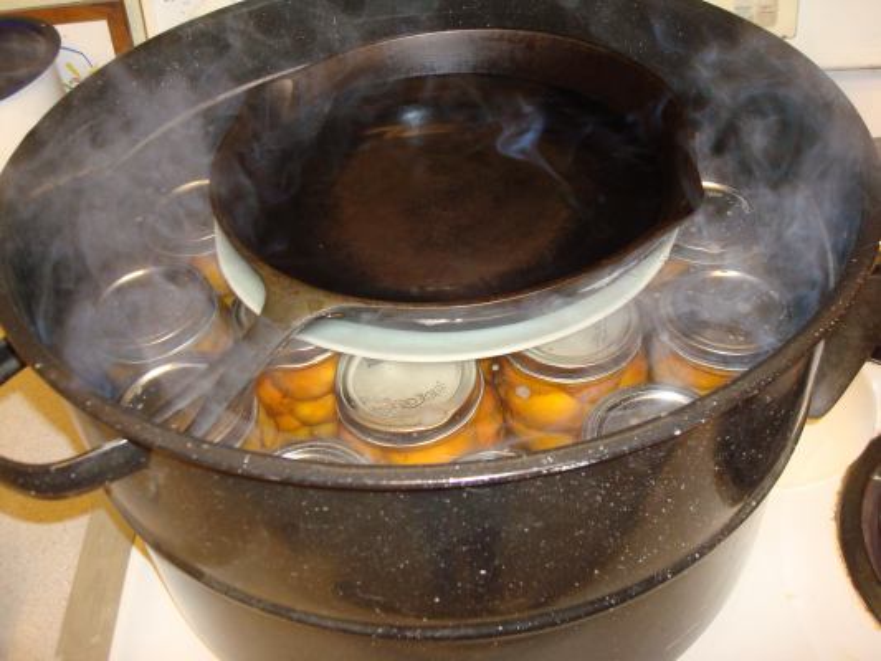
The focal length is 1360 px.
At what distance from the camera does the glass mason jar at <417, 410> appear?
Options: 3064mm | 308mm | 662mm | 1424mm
662mm

